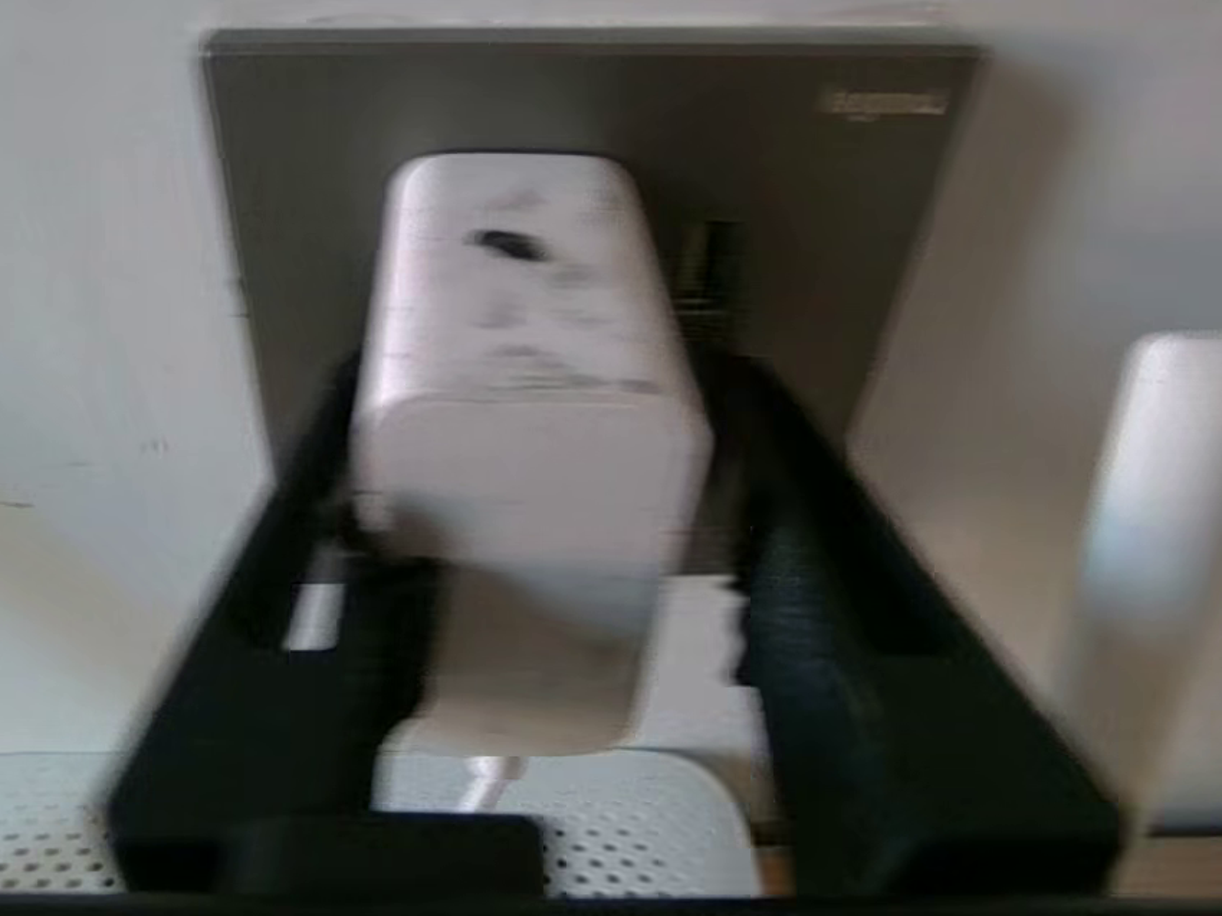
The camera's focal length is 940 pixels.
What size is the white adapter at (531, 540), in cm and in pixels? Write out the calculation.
Actual size ≈ 7.2 cm
Edges: (531, 154), (531, 754)
Size in the image = 754 − 154 = 600 px
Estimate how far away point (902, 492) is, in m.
0.159
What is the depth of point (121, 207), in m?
0.123
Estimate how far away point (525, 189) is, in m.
0.107
